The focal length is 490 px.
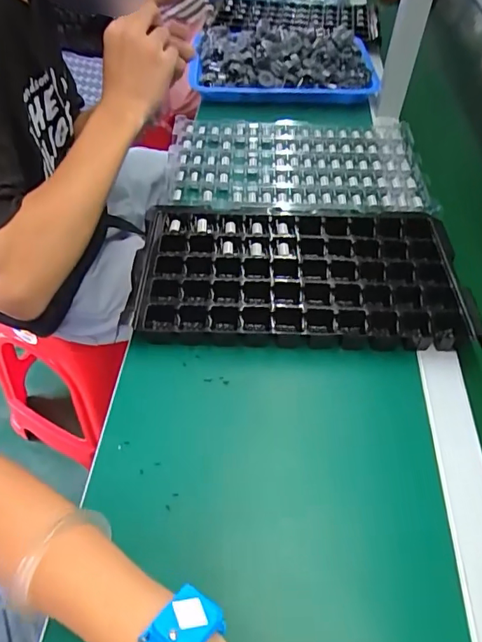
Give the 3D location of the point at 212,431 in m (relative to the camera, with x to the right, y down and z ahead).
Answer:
(-0.026, 0.100, 0.445)

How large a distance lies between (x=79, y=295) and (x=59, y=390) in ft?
2.32

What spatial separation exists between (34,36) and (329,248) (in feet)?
1.49

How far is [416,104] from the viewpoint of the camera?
2.634 ft

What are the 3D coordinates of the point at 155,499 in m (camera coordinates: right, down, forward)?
(-0.070, 0.147, 0.405)

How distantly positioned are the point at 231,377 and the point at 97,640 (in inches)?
9.94

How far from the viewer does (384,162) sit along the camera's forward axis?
2.331 ft

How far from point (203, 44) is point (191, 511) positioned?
872mm

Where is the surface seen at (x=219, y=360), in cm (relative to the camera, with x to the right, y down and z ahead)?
(-2.1, 3.9, 49.5)

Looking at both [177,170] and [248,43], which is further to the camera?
[248,43]

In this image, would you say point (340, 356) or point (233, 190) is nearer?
point (340, 356)

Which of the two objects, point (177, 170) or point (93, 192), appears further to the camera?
point (177, 170)

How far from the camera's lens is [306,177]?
68.1 cm

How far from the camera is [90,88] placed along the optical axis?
1118 millimetres

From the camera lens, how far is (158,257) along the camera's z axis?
0.56 meters

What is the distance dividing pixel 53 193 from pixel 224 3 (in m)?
0.76

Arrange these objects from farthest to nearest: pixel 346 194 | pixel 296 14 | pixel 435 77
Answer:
pixel 296 14 > pixel 435 77 > pixel 346 194

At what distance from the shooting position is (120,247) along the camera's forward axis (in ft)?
2.59

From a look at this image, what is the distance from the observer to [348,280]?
54.4 cm

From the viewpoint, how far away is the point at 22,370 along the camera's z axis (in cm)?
115.5

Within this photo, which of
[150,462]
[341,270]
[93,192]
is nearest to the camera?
[150,462]

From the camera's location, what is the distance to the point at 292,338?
50.3cm

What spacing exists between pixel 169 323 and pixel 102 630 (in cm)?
29.1
